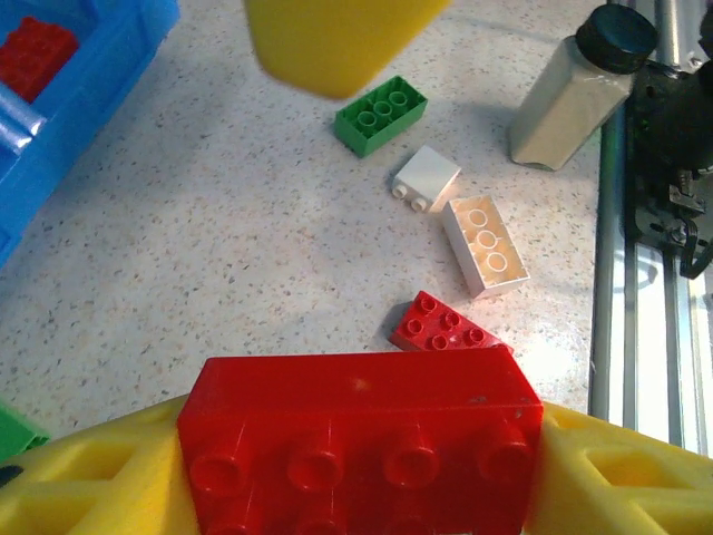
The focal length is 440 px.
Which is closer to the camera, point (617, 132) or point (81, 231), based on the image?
point (81, 231)

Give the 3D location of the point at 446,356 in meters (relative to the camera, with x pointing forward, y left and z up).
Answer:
(0.087, -0.018, -0.018)

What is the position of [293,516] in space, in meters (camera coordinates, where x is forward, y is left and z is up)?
(0.077, 0.011, -0.045)

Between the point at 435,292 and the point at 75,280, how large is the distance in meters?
0.214

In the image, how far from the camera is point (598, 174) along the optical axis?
34.2 centimetres

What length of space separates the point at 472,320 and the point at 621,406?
0.103m

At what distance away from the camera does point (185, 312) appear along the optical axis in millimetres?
248

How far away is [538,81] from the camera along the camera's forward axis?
11.44 inches

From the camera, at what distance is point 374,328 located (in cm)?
26.1

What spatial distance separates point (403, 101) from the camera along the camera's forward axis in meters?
0.317

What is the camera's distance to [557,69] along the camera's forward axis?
10.57 inches

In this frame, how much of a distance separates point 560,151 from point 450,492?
0.293 metres

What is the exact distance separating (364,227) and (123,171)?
0.162 m

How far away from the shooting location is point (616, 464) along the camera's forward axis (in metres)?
0.068

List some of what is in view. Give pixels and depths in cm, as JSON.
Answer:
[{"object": "long red lego", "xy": [357, 440], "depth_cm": 7.3}]

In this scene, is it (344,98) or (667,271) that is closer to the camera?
(344,98)

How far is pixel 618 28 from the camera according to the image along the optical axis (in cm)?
24.4

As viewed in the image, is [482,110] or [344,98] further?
[482,110]
